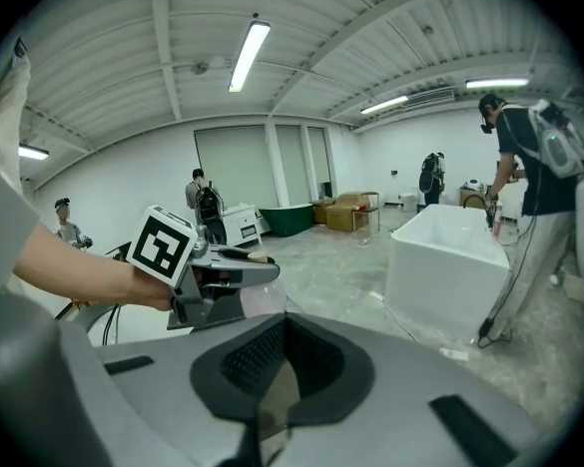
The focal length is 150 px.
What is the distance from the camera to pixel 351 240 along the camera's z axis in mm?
2274

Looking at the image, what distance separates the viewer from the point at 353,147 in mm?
4233

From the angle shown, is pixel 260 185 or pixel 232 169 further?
pixel 260 185

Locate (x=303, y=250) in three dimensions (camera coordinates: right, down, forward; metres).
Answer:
(0.180, 0.262, 2.229)

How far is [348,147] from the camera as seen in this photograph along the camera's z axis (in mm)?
4123

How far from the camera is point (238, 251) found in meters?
0.243

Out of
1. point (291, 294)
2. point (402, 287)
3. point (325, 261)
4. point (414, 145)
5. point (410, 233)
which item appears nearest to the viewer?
point (402, 287)

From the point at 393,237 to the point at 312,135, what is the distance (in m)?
3.833

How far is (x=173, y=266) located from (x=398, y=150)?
5.039 metres

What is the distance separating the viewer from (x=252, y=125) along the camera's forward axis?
281.1 centimetres

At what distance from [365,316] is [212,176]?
3.228m

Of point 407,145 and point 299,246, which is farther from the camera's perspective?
point 407,145

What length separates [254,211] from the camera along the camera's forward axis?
2.626m

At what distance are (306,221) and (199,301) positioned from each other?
3.080 m

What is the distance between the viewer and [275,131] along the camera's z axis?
301.0 centimetres

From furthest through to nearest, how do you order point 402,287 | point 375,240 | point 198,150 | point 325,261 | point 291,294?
point 198,150 → point 375,240 → point 325,261 → point 291,294 → point 402,287

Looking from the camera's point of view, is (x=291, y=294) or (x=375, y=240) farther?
(x=375, y=240)

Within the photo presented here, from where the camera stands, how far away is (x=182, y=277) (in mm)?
138

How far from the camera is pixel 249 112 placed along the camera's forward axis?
246.6 centimetres

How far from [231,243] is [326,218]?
188.6 cm

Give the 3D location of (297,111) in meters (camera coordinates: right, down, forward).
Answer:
(0.148, -2.820, 2.948)

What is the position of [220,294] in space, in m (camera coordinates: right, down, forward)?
(-0.111, 0.094, 0.208)

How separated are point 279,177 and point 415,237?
2.868 meters
